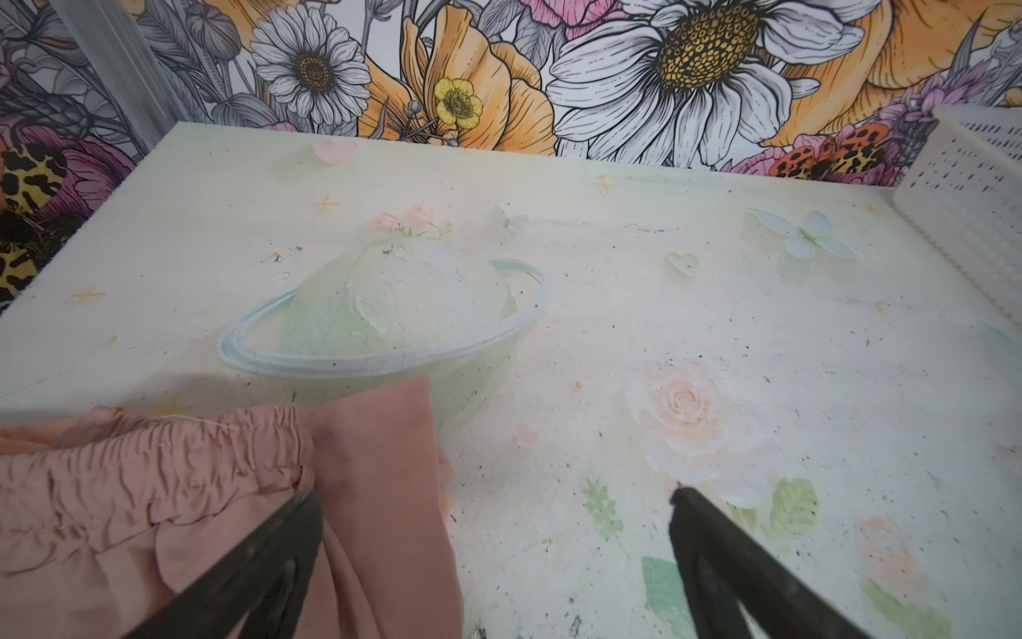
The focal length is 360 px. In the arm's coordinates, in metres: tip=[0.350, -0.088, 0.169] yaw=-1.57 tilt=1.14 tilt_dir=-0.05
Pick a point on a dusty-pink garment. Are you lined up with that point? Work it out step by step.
Dusty-pink garment: at (165, 498)
Where the gripper would land if lowered vertically: (469, 572)
Gap right in the image ≈ -0.143 m
Gap up in the image ≈ 0.022 m
Image right, in the arm's axes = (cos(yaw), sin(yaw)) = (cos(-1.57), sin(-1.57)) = (0.001, -1.000)
Image up, in the arm's axes = (-sin(yaw), cos(yaw)) = (1.000, 0.001)
Move = gap right × image right + gap up × image up = -0.143 × (0.001, -1.000) + 0.022 × (1.000, 0.001) = (0.022, 0.143) m
Target = tip + move = (0.350, -0.088) + (0.022, 0.143) = (0.372, 0.055) m
Distance to move = √(0.022² + 0.143²) = 0.145 m
Lined up (within 0.02 m)? 0.145 ≥ 0.02, so no
